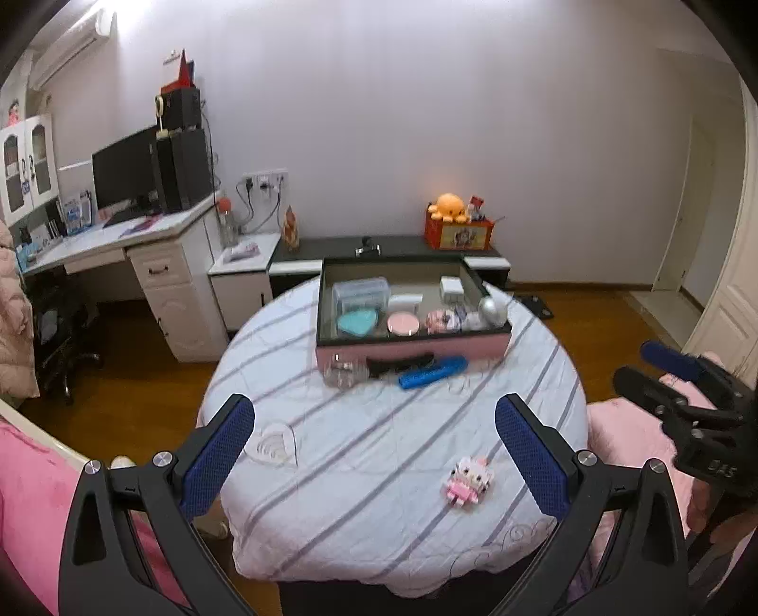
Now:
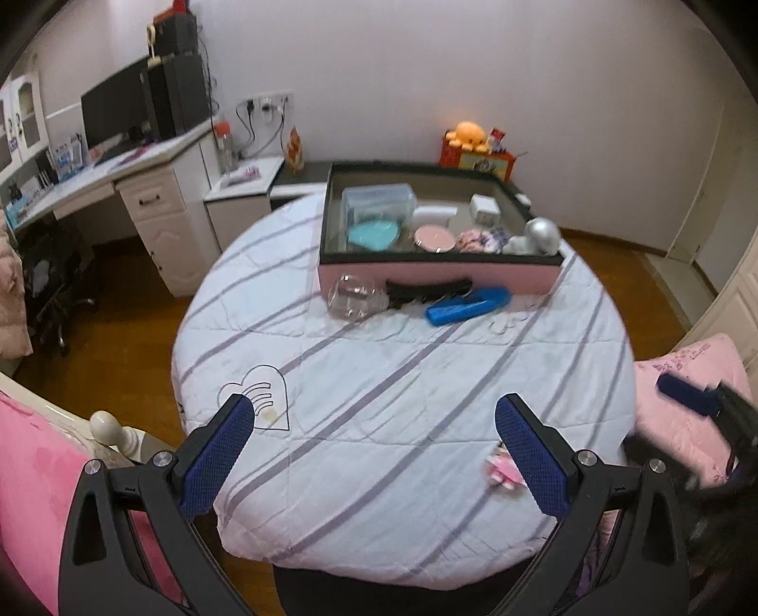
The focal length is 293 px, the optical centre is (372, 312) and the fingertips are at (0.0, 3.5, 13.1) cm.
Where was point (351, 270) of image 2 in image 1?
[340, 351]
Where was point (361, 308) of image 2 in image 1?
[349, 379]
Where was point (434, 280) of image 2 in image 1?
[404, 355]
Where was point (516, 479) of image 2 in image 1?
[467, 496]
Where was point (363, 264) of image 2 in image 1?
[349, 346]
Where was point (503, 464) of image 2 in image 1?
[456, 486]
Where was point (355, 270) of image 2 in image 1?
[343, 351]
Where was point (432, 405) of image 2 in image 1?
[402, 447]
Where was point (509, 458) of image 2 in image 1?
[462, 481]
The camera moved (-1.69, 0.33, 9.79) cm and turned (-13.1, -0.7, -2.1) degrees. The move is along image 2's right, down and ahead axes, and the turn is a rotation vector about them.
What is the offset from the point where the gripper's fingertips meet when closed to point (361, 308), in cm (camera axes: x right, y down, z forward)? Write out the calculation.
In image 1: (349, 379)
Lens distortion: small
Without the rotation = (349, 379) rotated by (13.1, 0.7, 2.1) degrees = (352, 310)
Parallax in x = 352 - 361 = -9 px, too small to triangulate
Depth by eye ≈ 28.8 cm
Right of the camera = (x - centre x) × depth / focal length = (361 - 372) × 28.8 / 293 = -1.1 cm
Down from the camera = (y - centre y) × depth / focal length = (308 - 312) × 28.8 / 293 = -0.4 cm
Offset = (right, down, depth) - fingertips = (-1.1, -0.4, 28.8) - (0.0, 3.5, 13.1) = (-1.1, -3.9, 15.7) cm
Between the fingers? no
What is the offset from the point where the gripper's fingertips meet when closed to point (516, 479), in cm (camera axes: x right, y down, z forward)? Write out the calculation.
In image 1: (467, 496)
Lens distortion: too large to triangulate
Depth by eye ≈ 17.5 cm
Right of the camera ≈ 10.9 cm
Down from the camera ≈ 12.7 cm
Offset = (right, down, depth) - fingertips = (10.9, 12.7, 17.5) - (0.0, 3.5, 13.1) = (10.9, 9.2, 4.4) cm
Between the fingers? no
